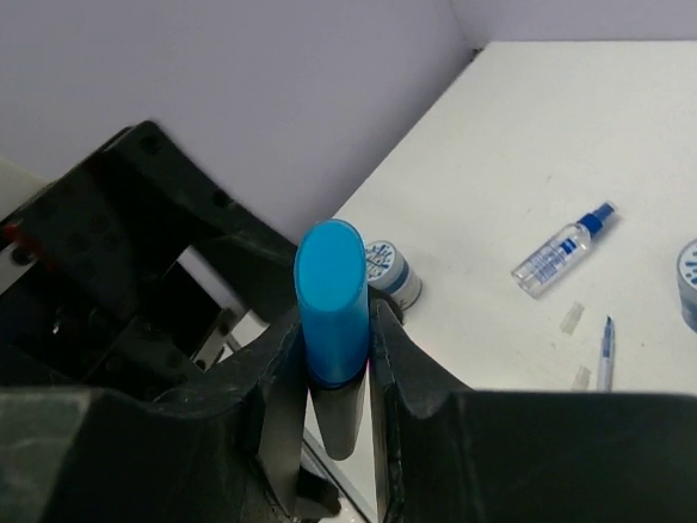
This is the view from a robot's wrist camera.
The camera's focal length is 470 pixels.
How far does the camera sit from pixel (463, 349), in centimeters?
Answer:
Approx. 51.2 cm.
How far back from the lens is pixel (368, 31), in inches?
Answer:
Approx. 30.1 in.
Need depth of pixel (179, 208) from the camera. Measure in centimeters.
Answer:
Approx. 17.3 cm.
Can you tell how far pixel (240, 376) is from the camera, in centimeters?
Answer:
Approx. 8.6 cm.
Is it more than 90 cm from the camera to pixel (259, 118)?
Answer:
No.
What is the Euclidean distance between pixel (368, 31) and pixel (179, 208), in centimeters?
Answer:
Approx. 69.8 cm.
